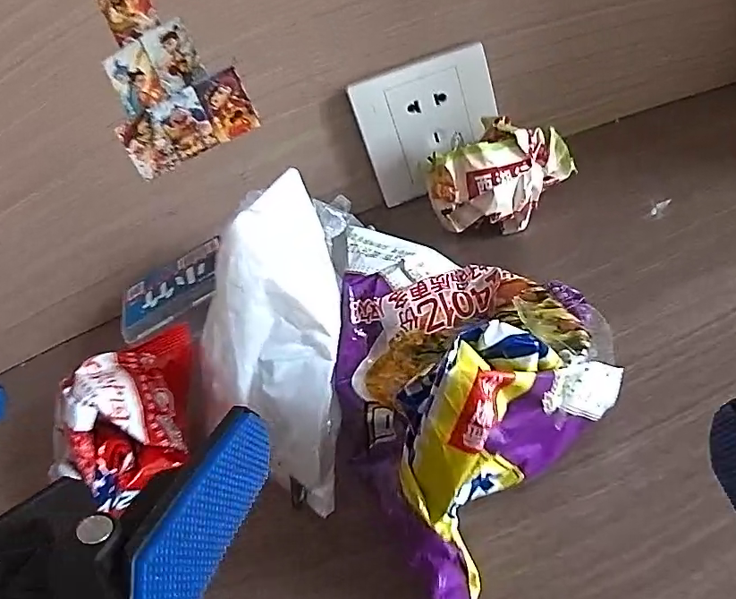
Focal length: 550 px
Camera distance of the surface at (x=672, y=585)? Approximately 13.2 centimeters
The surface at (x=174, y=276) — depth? Approximately 32.2 centimeters
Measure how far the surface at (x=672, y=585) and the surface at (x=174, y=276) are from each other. Approximately 29.8 centimeters
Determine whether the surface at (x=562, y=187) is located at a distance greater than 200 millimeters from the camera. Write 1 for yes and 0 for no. 1
